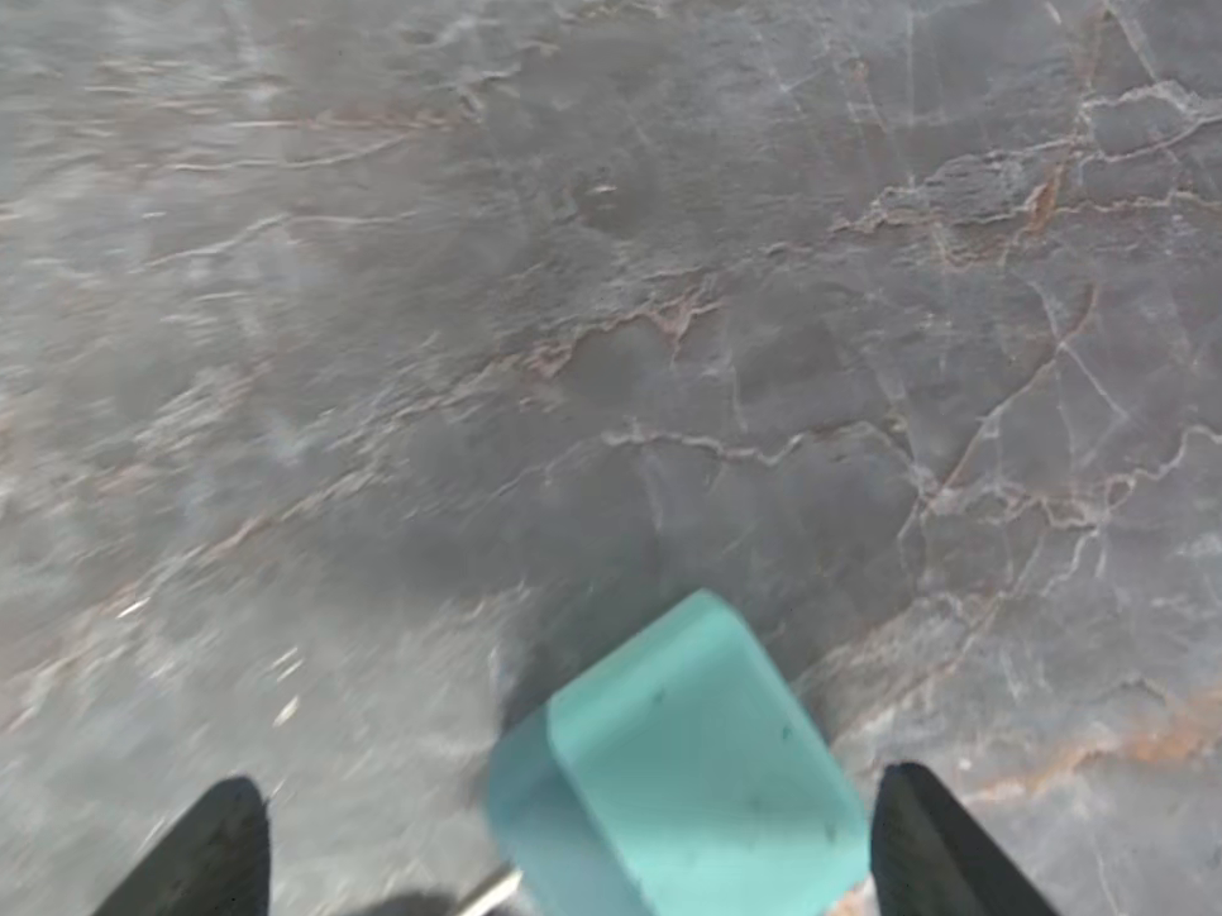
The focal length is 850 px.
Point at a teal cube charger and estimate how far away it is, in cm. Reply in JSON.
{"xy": [677, 819], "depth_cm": 12.0}
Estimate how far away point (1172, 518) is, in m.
0.148
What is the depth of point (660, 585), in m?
0.148
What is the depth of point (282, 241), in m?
0.154
